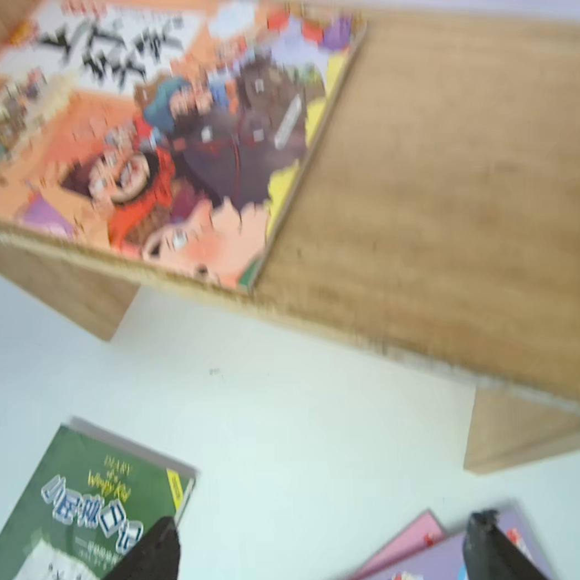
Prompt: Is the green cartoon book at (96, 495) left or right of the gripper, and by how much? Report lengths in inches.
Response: 7.8 in left

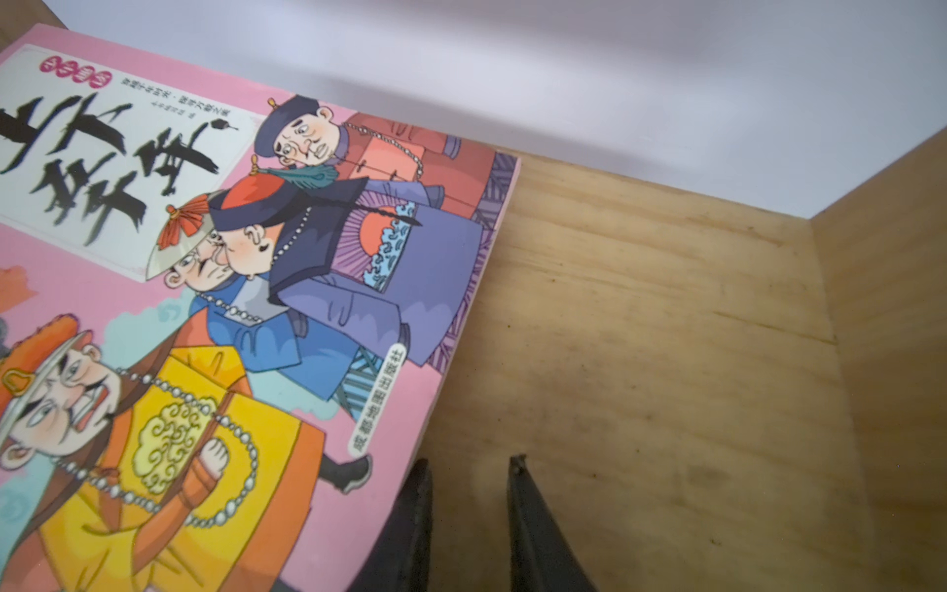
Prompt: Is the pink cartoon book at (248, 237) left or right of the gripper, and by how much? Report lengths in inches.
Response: 2.9 in left

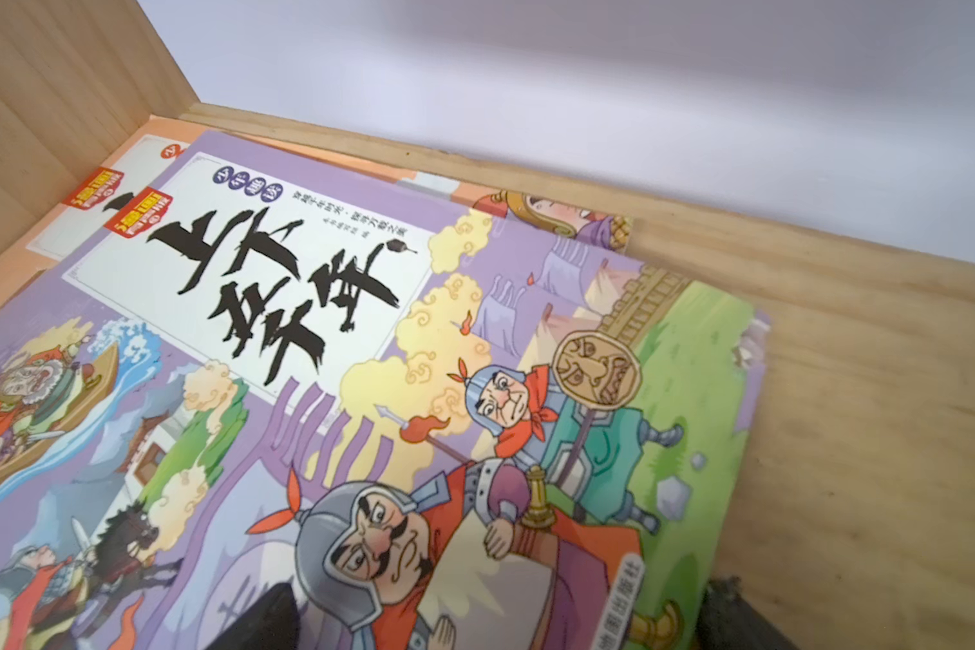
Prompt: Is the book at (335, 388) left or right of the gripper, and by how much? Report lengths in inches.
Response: 1.7 in left

